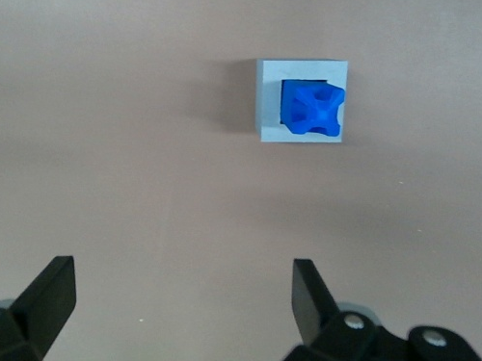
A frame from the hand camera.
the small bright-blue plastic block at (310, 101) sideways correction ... Right 0.099 m.
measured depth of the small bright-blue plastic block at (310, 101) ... 0.347 m.
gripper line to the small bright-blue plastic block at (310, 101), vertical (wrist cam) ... Up 0.055 m.
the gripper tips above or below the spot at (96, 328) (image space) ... Above.
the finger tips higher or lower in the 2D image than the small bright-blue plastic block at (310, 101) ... Lower.
